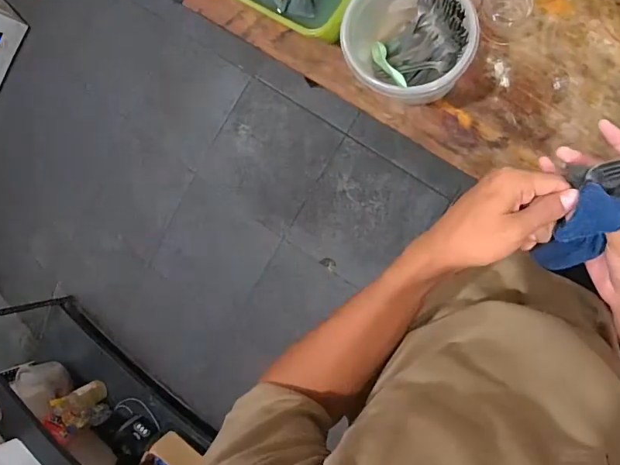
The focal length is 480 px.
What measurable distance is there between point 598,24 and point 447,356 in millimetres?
587

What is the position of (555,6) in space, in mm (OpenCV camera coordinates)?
(384, -361, 627)

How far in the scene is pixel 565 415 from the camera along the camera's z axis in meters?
0.277

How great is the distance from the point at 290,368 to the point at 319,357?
1.27 inches

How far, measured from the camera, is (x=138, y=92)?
65.59 inches

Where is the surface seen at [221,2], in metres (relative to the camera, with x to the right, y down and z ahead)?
(-0.178, -0.406, 0.788)

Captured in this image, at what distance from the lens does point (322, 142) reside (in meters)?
1.499

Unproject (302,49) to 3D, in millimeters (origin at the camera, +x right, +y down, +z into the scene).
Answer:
(-20, -304, 760)

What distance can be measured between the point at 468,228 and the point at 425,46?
366 millimetres

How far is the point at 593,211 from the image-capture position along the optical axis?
35.1 cm

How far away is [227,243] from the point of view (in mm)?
1599

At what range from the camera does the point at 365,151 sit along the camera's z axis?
1.470 m

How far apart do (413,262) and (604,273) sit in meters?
0.189

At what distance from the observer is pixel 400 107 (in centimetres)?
73.2

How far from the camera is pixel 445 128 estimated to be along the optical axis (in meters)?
0.703

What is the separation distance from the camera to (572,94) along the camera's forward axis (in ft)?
2.072
